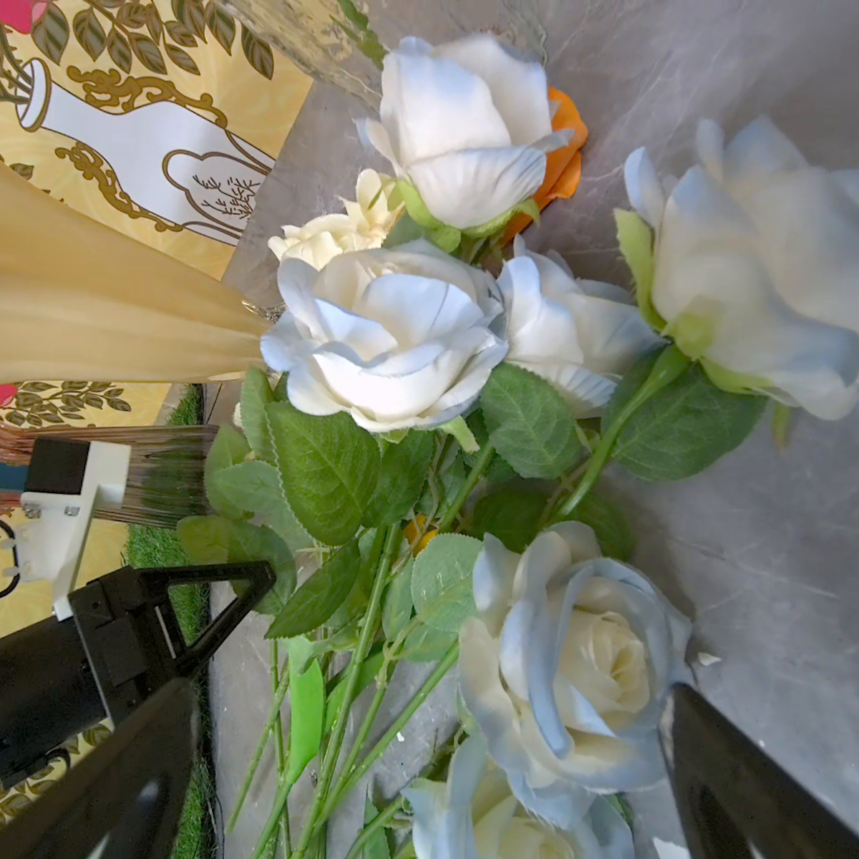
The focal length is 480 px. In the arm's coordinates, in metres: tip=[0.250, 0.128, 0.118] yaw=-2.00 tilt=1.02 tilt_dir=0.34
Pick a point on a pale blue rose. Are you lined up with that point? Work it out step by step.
Pale blue rose: pixel (573, 670)
Going straight down, the gripper lands at: (631, 645)
Offset right in the picture ~ -0.010 m
Offset up in the picture ~ -0.005 m
Picture right, in the arm's axes = (cos(yaw), sin(yaw)) = (cos(-2.00), sin(-2.00)) = (-0.416, -0.909)
Picture up, in the arm's axes = (-sin(yaw), cos(yaw)) = (0.909, -0.416)
Move = offset right * picture right + offset up * picture up = -0.010 * (-0.416, -0.909) + (-0.005) * (0.909, -0.416) = (0.000, 0.011) m
Goal = tip + move = (0.250, 0.128) + (0.000, 0.011) = (0.250, 0.139) m
Length of the move = sqrt(0.000**2 + 0.011**2) = 0.011 m
Lined up (within 0.02 m)? 0.011 < 0.02, so yes
